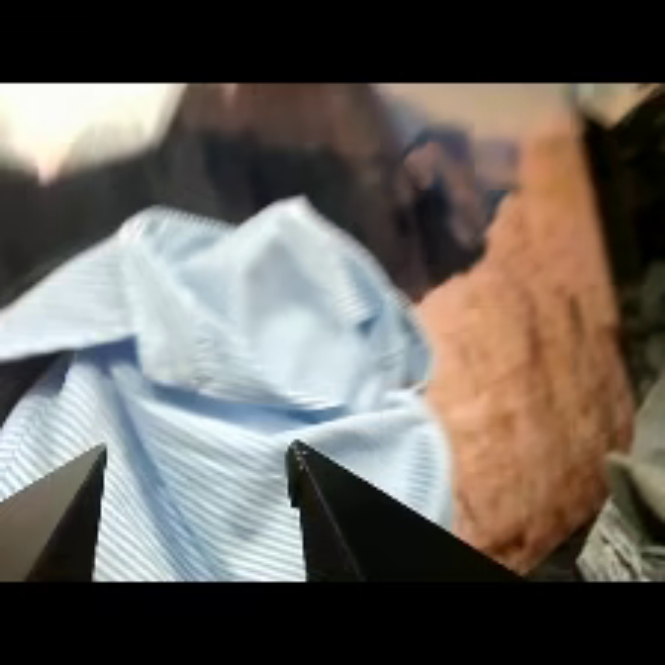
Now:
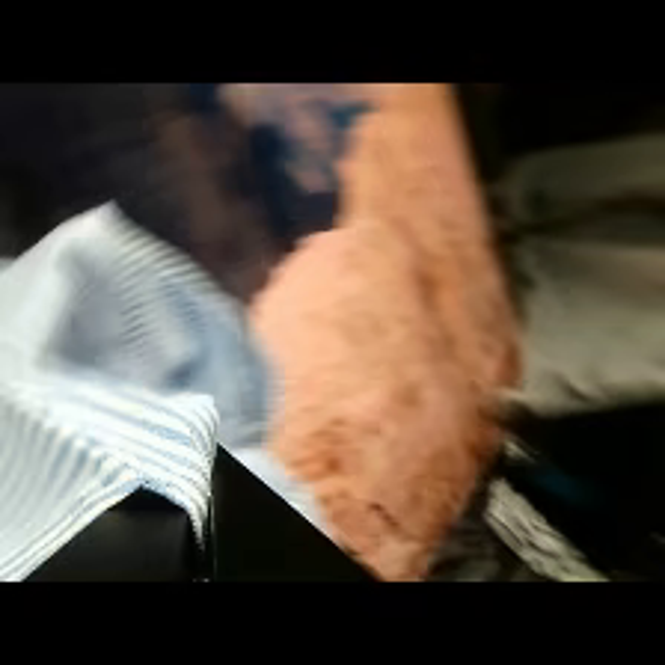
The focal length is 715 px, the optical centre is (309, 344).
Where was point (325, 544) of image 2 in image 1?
on the gripper
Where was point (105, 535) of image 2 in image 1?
on the gripper
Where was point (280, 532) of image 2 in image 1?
on the gripper
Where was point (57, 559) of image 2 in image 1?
on the gripper
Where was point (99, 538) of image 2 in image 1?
on the gripper
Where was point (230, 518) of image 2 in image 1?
on the gripper
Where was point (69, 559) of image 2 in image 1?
on the gripper
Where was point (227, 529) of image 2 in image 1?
on the gripper
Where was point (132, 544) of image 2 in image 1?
on the gripper
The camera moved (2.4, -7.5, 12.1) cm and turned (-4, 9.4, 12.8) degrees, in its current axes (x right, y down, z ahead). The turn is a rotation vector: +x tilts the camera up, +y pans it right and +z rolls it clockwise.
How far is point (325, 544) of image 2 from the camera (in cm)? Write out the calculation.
In image 1: it moves with the camera, so can't triangulate
Estimated depth ≈ 11.1 cm
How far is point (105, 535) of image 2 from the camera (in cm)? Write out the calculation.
In image 1: it moves with the camera, so can't triangulate
Estimated depth ≈ 11.1 cm
